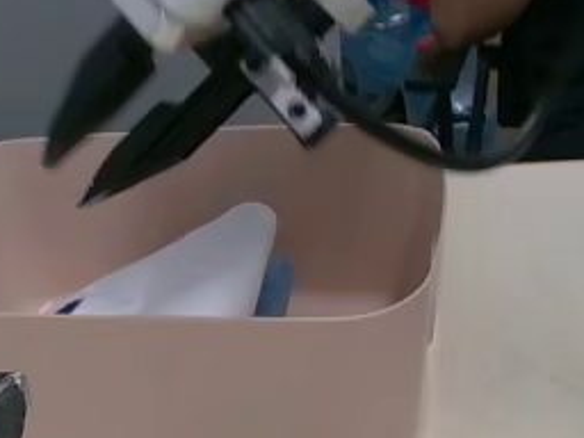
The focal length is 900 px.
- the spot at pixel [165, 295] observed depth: 356mm
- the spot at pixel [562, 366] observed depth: 396mm
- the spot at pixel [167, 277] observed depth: 368mm
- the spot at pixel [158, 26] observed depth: 238mm
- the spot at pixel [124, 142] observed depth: 342mm
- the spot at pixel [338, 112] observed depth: 248mm
